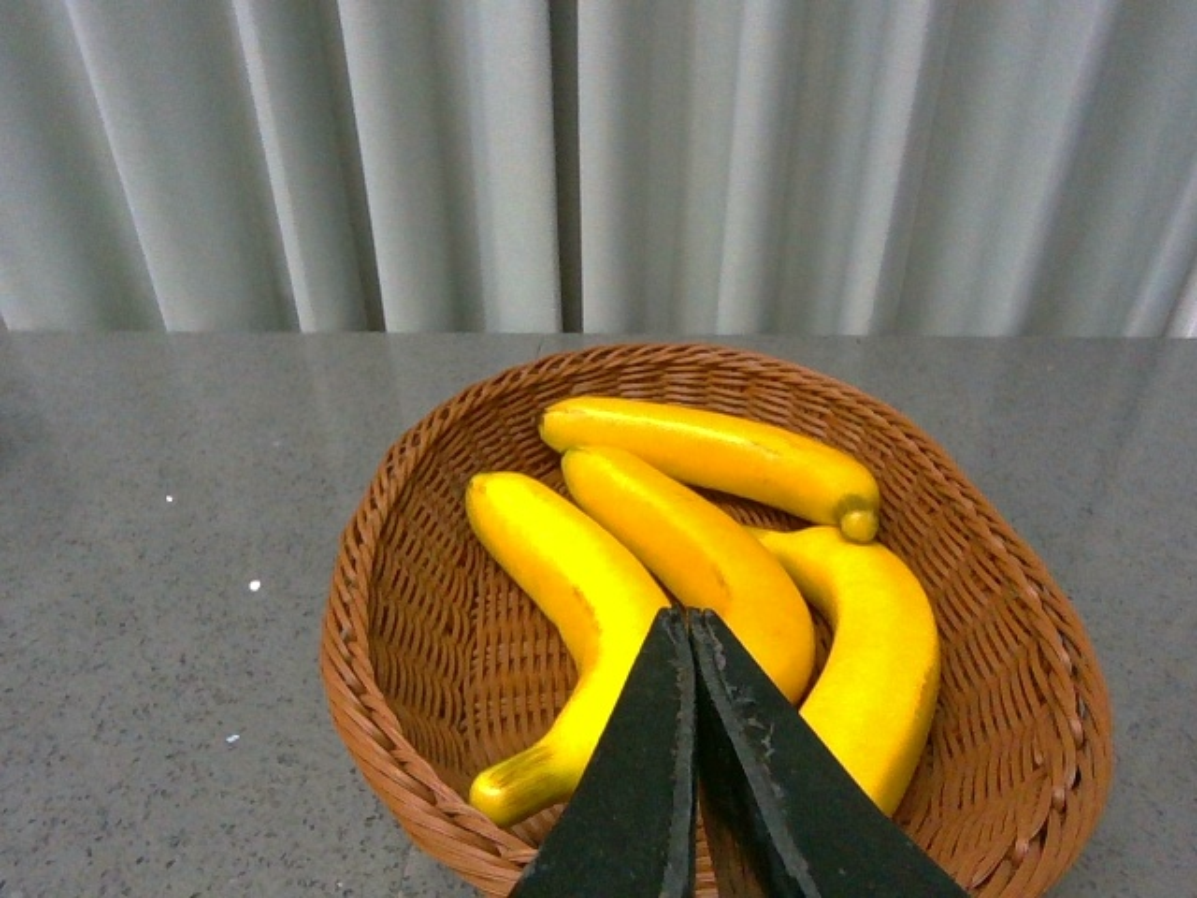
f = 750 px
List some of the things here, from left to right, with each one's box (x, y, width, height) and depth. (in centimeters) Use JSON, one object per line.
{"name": "white curtain", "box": [0, 0, 1197, 337], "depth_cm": 60.1}
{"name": "brown wicker basket", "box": [322, 342, 791, 556], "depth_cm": 28.3}
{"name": "yellow banana", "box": [466, 471, 204, 356], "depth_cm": 27.3}
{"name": "yellow banana", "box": [539, 395, 340, 148], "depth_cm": 34.8}
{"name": "yellow banana", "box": [561, 445, 253, 257], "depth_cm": 30.4}
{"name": "yellow banana", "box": [748, 526, 193, 288], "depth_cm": 23.7}

